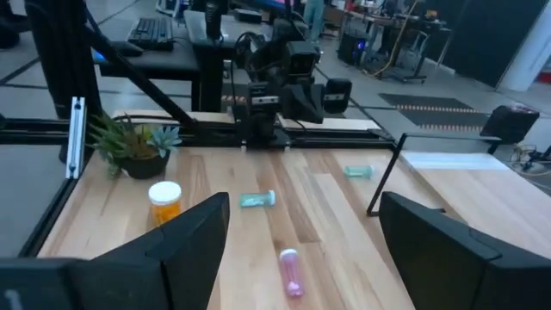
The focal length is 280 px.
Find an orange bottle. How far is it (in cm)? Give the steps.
Pixel: (165, 190)
Opposite edges: (152, 205), (179, 199)
Size in pixels = sqrt((179 - 152)^2 + (205 - 199)^2) = 28 px
True size ≈ 3.8 cm
Depth = focal length * true size / size in pixels = 280 * 3.8 / 28 = 38.0 cm
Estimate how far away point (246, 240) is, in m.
0.442
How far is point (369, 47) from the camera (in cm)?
484.7
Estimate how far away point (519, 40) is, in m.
4.380
